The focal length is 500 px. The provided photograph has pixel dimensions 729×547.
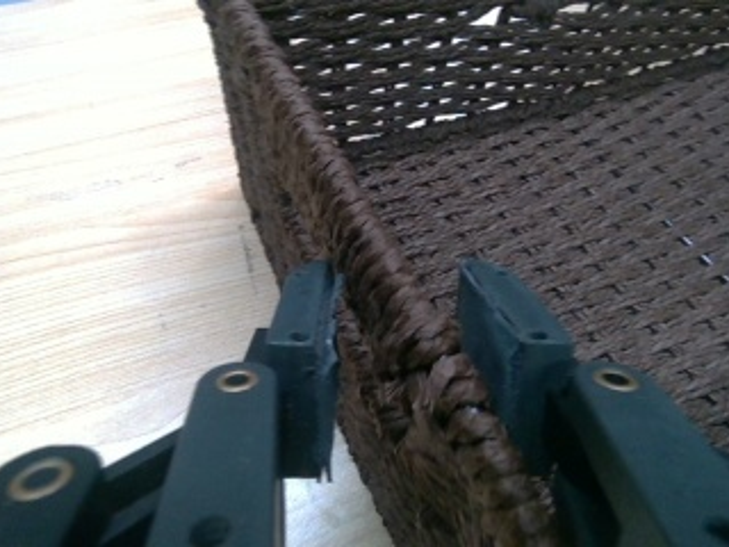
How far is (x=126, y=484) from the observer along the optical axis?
0.209 feet

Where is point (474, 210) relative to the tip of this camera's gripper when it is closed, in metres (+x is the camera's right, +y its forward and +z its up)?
(0.046, 0.120, 0.037)

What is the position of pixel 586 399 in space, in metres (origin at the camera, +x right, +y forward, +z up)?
(0.030, 0.068, -0.017)

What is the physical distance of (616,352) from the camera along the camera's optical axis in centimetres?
19.5

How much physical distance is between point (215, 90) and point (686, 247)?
271 millimetres

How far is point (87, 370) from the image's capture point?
200mm

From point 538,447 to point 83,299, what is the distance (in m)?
0.209

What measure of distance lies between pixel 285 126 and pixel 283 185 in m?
0.031

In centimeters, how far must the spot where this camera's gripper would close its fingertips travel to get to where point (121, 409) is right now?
13.6

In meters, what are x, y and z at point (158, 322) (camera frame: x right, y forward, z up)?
(-0.090, 0.213, -0.021)

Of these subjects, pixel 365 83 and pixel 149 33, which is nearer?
pixel 365 83

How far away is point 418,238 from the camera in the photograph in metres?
0.223

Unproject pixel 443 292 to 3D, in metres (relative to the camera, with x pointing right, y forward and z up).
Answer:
(0.033, 0.208, -0.008)

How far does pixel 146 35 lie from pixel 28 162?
0.130m

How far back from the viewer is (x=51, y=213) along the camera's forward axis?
245 millimetres

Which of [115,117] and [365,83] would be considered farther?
[115,117]

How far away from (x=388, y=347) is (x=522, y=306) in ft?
0.079

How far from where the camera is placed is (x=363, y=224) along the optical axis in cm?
9.2

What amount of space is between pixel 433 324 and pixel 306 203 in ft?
0.159

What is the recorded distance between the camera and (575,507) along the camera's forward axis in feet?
0.220

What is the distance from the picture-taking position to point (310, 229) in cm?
11.8

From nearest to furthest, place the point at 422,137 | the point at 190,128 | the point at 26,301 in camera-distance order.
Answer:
the point at 26,301 → the point at 422,137 → the point at 190,128

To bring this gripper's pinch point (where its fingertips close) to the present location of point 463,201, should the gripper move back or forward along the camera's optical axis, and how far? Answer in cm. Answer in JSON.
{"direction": "forward", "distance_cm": 12.3}

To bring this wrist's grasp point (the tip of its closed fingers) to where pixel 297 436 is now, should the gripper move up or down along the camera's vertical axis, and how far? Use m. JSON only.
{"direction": "down", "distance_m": 0.018}

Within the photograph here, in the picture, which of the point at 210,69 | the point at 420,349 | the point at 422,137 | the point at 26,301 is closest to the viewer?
the point at 420,349

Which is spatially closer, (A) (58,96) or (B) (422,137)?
(B) (422,137)

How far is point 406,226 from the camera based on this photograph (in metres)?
0.227
